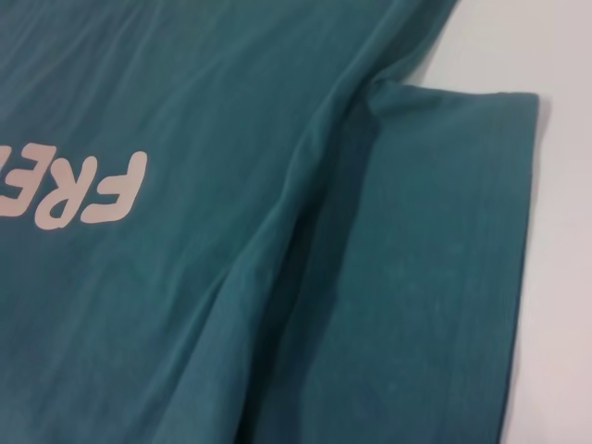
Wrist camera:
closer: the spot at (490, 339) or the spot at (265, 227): spot at (490, 339)
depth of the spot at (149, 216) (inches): 12
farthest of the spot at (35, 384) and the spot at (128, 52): spot at (128, 52)
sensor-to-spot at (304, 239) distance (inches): 11
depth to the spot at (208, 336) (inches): 10
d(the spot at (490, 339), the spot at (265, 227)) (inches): 4
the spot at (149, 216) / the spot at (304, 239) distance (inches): 4
